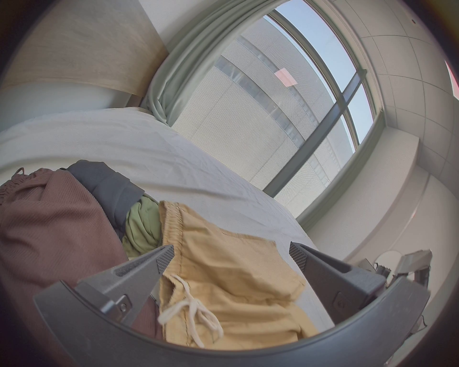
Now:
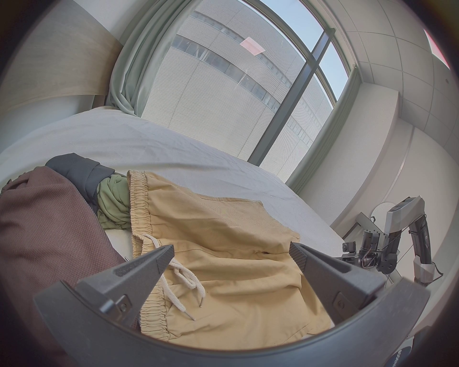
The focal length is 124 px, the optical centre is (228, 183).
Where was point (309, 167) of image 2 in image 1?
[322, 207]
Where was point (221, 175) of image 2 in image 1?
[241, 207]
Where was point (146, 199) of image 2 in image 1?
[180, 240]
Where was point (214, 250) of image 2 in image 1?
[232, 294]
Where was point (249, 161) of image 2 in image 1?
[264, 191]
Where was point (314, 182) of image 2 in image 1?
[324, 222]
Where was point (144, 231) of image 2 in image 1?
[173, 271]
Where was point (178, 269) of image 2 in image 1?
[201, 311]
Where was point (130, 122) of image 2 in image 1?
[161, 132]
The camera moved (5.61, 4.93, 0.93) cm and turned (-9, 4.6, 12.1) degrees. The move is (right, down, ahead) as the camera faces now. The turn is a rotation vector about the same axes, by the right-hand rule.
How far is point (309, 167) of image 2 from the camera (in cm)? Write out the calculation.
In image 1: (322, 207)
Lens distortion: too large to triangulate
Depth by eye ~ 170.2 cm
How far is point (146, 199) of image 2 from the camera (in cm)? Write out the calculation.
In image 1: (180, 240)
Lens distortion: too large to triangulate
Depth by eye ~ 17.0 cm
